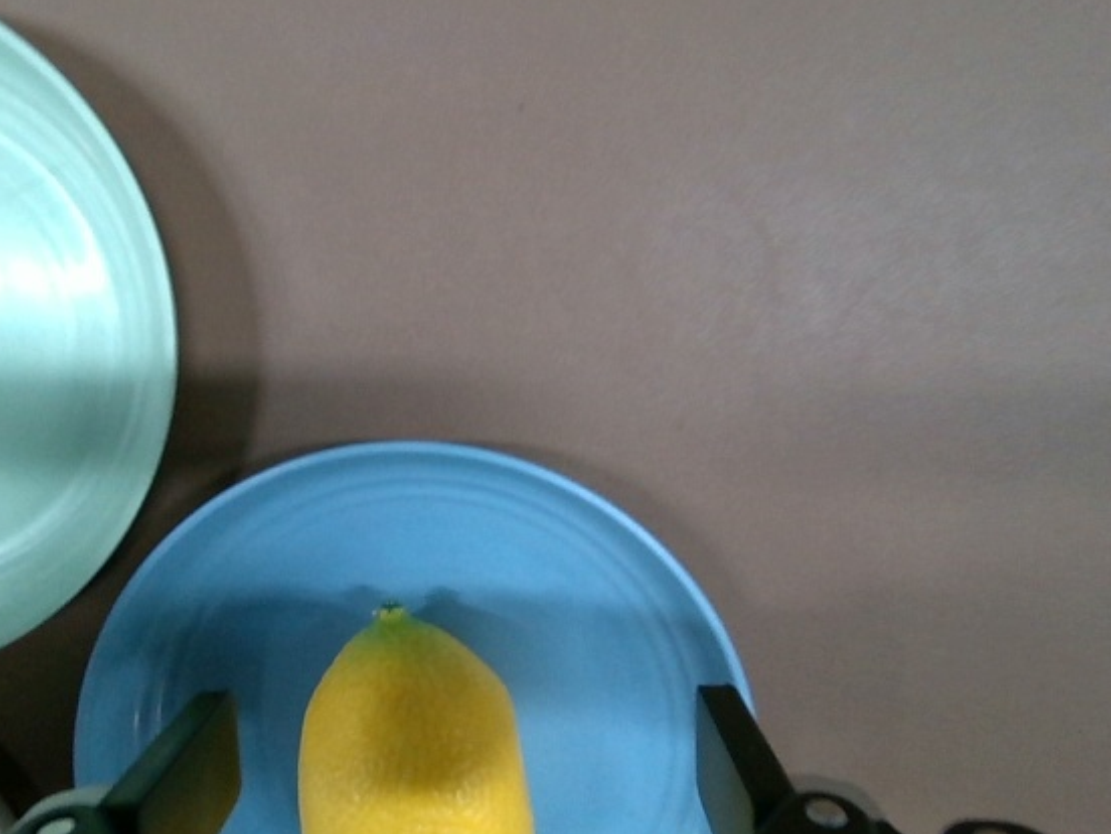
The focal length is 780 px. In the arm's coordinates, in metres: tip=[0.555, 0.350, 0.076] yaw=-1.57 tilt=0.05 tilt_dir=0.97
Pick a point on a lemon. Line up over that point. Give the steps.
Lemon: pixel (415, 758)
Where the gripper would land: (492, 595)
Error right in the picture ~ -0.015 m
Error up in the picture ~ -0.023 m
Picture right, in the arm's axes = (cos(yaw), sin(yaw)) = (cos(-1.57), sin(-1.57)) = (0.001, -1.000)
Picture up, in the arm's axes = (-sin(yaw), cos(yaw)) = (1.000, 0.001)
Move = error right * picture right + error up * picture up = -0.015 * (0.001, -1.000) + (-0.023) * (1.000, 0.001) = (-0.023, 0.015) m
Goal = tip + move = (0.555, 0.350) + (-0.023, 0.015) = (0.532, 0.365) m
Length of the move = sqrt((-0.023)**2 + 0.015**2) = 0.027 m
Lined up before the move (within 0.02 m)? 0.027 >= 0.02, so no
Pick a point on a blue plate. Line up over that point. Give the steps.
Blue plate: pixel (536, 532)
Where the gripper would land: (492, 595)
Error right in the picture ~ 0.014 m
Error up in the picture ~ 0.020 m
Picture right, in the arm's axes = (cos(yaw), sin(yaw)) = (cos(-1.57), sin(-1.57)) = (0.001, -1.000)
Picture up, in the arm's axes = (-sin(yaw), cos(yaw)) = (1.000, 0.001)
Move = error right * picture right + error up * picture up = 0.014 * (0.001, -1.000) + 0.020 * (1.000, 0.001) = (0.020, -0.014) m
Goal = tip + move = (0.555, 0.350) + (0.020, -0.014) = (0.575, 0.336) m
Length of the move = sqrt(0.020**2 + (-0.014)**2) = 0.024 m
Lined up before the move (within 0.02 m)? 0.024 >= 0.02, so no
